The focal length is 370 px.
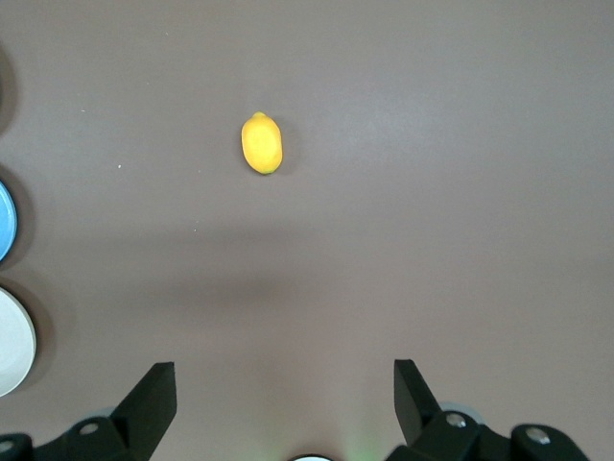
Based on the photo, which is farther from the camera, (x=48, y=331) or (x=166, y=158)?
(x=48, y=331)

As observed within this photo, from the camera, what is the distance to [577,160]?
59.4 cm

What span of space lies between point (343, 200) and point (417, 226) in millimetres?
131

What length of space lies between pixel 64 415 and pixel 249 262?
1.529ft

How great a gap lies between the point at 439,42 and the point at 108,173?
567 millimetres

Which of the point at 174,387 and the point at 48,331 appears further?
the point at 48,331

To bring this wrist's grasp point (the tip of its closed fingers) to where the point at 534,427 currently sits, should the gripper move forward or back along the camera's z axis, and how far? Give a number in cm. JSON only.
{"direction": "back", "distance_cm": 6.7}

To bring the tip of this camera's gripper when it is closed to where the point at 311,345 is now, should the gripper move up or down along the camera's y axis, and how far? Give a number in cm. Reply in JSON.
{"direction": "down", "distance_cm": 14.1}

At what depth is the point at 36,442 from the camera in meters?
0.70

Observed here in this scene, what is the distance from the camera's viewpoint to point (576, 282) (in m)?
0.63

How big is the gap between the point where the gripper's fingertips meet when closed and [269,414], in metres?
0.59

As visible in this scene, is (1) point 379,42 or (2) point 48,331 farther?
(2) point 48,331

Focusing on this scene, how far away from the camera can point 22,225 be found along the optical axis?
2.049 ft

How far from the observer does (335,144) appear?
0.59 m

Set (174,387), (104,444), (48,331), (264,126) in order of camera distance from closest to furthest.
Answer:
1. (104,444)
2. (174,387)
3. (264,126)
4. (48,331)

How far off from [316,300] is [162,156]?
0.35 m

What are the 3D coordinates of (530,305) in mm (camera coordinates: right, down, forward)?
(382, 128, 638)

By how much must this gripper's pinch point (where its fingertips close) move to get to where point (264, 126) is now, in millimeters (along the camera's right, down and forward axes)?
(-56, -215, 383)

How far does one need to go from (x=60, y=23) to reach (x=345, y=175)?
19.69 inches

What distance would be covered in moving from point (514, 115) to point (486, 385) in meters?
0.47

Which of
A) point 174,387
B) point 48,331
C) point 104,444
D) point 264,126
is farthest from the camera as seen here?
point 48,331

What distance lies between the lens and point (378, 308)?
64.3 centimetres

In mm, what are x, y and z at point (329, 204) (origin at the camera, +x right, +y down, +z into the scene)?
(33, -46, 613)

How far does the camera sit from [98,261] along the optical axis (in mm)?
635

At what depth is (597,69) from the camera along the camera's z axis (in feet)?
1.87

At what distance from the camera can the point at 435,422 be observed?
106 mm

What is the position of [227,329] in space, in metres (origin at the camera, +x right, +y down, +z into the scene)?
(-0.144, 0.172, 0.654)
